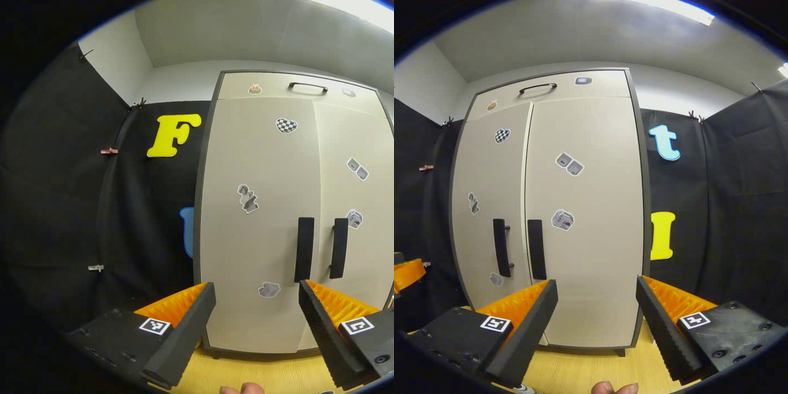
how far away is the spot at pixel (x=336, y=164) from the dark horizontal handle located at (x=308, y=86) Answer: 29.3 cm
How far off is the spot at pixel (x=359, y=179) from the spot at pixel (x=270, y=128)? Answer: 25.1 cm
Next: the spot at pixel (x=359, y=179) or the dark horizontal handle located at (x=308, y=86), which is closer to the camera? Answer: the spot at pixel (x=359, y=179)
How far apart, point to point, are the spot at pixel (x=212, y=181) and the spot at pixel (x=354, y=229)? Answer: 33.9 cm
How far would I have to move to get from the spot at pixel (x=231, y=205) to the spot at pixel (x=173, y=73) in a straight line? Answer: 150.9 cm
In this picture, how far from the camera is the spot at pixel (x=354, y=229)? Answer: 26.2 cm
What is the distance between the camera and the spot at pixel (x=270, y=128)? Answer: 37.0 cm
